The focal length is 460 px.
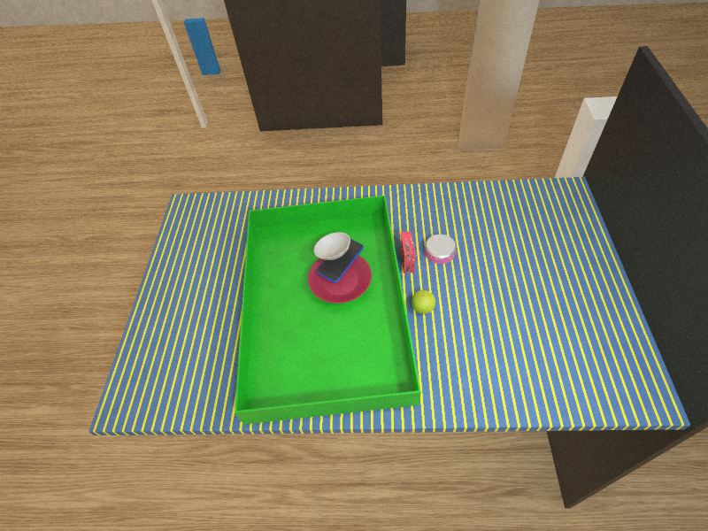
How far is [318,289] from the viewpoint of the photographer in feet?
4.035

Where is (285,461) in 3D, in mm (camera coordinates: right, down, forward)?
(-277, 791, 1860)

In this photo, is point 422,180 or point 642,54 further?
point 422,180

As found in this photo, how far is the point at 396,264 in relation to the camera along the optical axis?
3.910ft

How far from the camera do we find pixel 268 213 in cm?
135.7

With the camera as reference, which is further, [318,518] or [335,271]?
[318,518]

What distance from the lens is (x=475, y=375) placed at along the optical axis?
1.074 metres

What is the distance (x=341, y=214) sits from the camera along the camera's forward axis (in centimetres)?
138.7

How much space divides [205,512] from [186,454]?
0.250 m

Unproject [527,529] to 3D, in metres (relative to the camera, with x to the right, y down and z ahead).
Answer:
(0.624, 0.952, 1.662)

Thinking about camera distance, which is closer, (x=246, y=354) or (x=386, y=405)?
(x=386, y=405)

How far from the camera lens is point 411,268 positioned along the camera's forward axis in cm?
124.7

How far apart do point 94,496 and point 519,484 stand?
1664 millimetres

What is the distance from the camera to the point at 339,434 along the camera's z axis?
75.24 inches

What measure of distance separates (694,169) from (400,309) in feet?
2.293

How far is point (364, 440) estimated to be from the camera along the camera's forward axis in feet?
6.198

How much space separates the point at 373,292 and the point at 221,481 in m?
1.145
